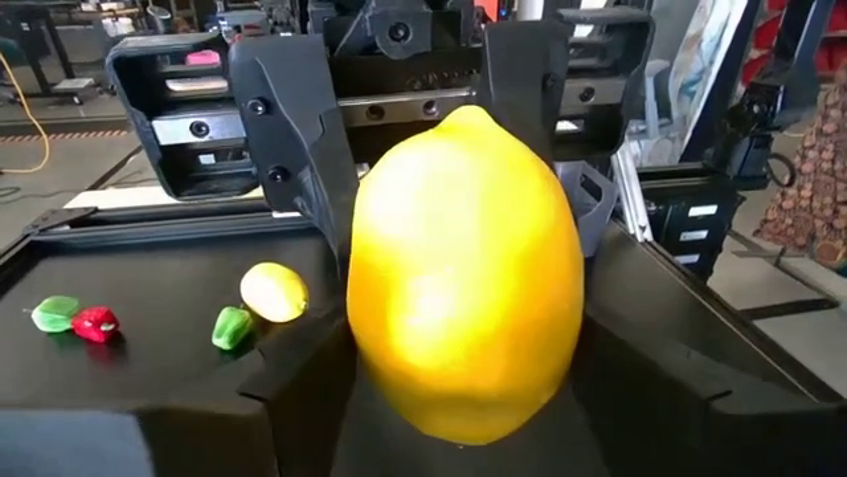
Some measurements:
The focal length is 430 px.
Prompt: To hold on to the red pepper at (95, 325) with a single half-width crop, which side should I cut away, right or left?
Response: right

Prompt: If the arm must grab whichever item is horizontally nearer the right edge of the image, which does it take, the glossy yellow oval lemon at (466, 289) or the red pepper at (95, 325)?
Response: the glossy yellow oval lemon

